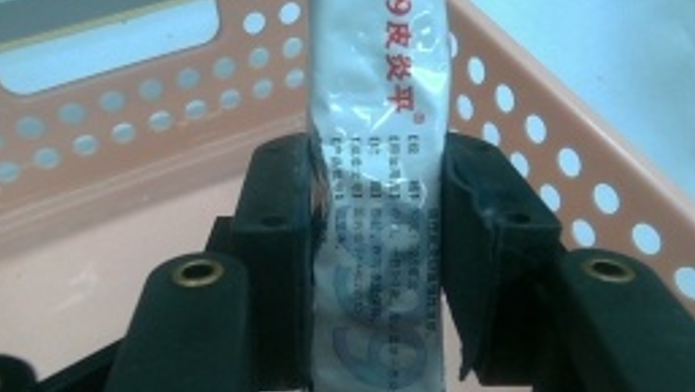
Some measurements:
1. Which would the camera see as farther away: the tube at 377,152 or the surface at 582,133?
the surface at 582,133
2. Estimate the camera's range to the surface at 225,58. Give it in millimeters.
230 millimeters
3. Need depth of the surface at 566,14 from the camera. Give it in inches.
13.0 inches
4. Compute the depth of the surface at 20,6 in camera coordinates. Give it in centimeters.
18.6 centimeters
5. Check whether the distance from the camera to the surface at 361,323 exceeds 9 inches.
nope
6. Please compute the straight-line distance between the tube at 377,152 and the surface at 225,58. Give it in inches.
6.1 inches
